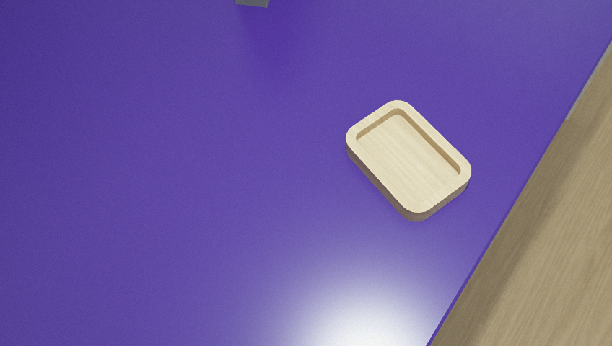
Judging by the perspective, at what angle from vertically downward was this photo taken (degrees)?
28°
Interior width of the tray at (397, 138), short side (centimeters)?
4.1 centimetres
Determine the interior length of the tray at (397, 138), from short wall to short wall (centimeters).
6.6 centimetres
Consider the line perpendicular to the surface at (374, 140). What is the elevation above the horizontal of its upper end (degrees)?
90°
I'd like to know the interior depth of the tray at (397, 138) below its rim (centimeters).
0.9 centimetres
